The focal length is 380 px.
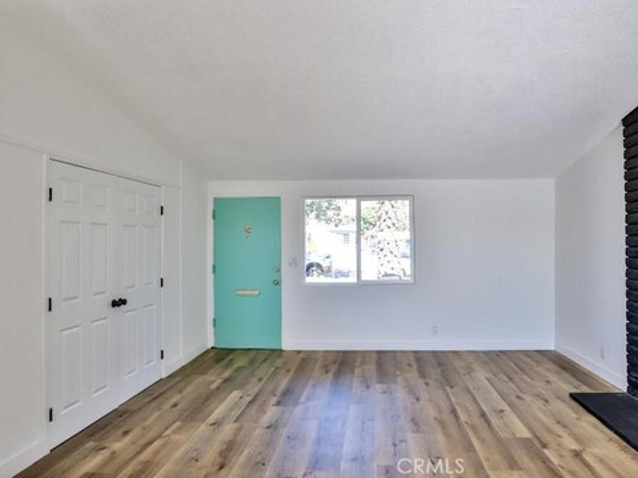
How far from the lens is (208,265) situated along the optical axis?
5084 millimetres

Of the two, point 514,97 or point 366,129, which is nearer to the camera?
point 514,97

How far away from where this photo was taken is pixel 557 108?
307cm

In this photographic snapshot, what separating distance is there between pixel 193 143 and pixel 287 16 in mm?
2067

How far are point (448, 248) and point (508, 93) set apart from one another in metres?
2.22

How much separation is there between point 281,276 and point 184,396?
1821 millimetres

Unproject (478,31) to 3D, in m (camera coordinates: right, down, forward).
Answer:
(1.00, -1.30, 2.32)

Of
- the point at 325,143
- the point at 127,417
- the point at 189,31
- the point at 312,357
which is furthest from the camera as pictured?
the point at 312,357

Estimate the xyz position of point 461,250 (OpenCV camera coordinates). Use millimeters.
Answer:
(1813, 153, 4710)

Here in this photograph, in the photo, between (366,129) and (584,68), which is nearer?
(584,68)

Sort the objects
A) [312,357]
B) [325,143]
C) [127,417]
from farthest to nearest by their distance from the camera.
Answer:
[312,357], [325,143], [127,417]

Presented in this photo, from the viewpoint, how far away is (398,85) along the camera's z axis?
2.93 meters

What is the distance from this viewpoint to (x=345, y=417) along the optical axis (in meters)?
3.03

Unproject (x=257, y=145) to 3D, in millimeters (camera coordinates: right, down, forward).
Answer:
(-614, -961, 4058)

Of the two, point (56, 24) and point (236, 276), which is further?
point (236, 276)

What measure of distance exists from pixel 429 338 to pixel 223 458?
9.77 ft

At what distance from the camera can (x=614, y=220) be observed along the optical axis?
3.39 meters

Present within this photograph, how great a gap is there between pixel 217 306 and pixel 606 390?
4.32m

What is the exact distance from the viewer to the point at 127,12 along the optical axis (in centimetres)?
243

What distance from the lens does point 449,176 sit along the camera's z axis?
4620 millimetres

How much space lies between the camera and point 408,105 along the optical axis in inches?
126

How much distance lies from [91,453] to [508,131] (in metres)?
4.16

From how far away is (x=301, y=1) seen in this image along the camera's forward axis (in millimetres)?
2237
